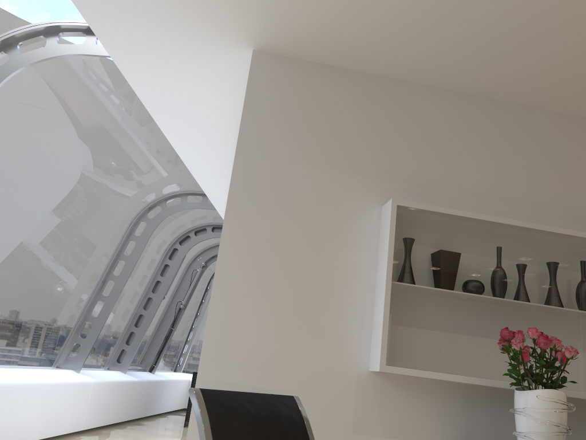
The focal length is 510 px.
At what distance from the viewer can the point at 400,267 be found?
2702 mm

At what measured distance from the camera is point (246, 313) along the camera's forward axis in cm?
268

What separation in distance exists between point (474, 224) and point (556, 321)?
68 centimetres

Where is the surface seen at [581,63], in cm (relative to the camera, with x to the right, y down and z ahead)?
(162, -87, 285)

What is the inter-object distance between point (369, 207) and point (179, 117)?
1.95 metres

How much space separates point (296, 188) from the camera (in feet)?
9.54

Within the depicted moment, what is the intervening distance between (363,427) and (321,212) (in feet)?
3.81

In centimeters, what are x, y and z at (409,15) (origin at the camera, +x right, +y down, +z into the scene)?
(61, -107, 265)

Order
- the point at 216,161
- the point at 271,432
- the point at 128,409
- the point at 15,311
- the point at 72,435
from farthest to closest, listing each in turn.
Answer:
the point at 128,409, the point at 72,435, the point at 15,311, the point at 216,161, the point at 271,432

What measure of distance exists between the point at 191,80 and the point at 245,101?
0.74 m

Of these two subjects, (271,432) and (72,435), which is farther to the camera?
(72,435)

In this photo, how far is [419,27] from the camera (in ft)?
8.95

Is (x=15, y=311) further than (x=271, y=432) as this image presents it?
Yes

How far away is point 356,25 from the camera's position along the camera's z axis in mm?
2774

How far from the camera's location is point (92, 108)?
4.75 m

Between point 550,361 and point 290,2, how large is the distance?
7.20 feet

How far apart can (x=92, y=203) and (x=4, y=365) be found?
196 centimetres

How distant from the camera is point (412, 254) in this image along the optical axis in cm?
273

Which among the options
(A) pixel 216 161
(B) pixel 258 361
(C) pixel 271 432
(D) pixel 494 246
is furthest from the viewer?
(A) pixel 216 161

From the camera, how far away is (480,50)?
284 cm

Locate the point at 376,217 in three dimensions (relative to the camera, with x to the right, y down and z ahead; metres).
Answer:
(0.48, -0.01, 2.94)

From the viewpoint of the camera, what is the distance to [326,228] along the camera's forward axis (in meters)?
2.87

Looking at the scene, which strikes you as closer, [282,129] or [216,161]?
[282,129]
